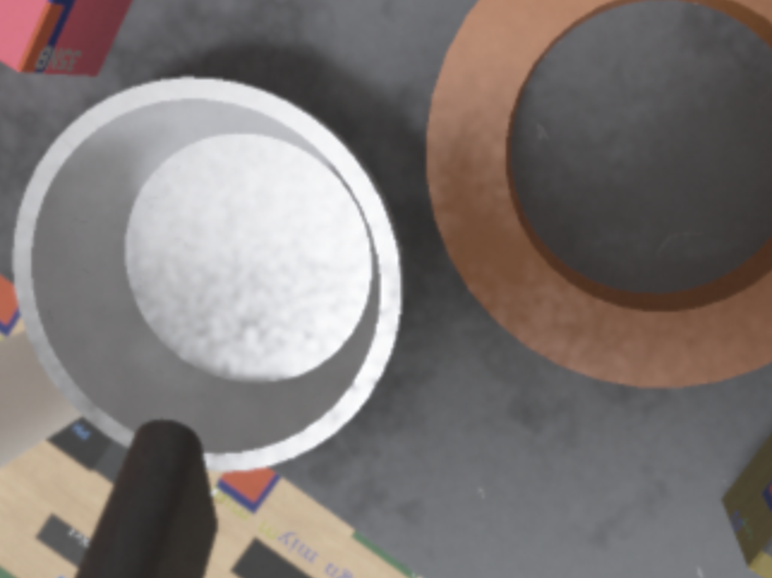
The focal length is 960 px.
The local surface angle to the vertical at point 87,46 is 0 degrees.
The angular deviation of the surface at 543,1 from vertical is 90 degrees.
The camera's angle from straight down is 15 degrees.
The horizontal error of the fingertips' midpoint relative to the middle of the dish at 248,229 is 3 inches.
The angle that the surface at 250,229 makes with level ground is 0 degrees.
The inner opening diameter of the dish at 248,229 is 3 inches.
